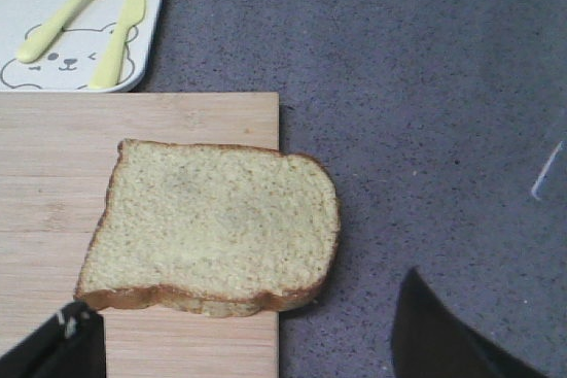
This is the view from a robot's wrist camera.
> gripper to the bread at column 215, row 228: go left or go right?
From what I can see, left.
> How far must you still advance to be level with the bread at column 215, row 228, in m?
0.166 metres.
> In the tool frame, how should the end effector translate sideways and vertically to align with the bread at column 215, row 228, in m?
Shift 0.015 metres left and 0.048 metres down.
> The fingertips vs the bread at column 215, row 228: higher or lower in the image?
The fingertips are lower in the image.
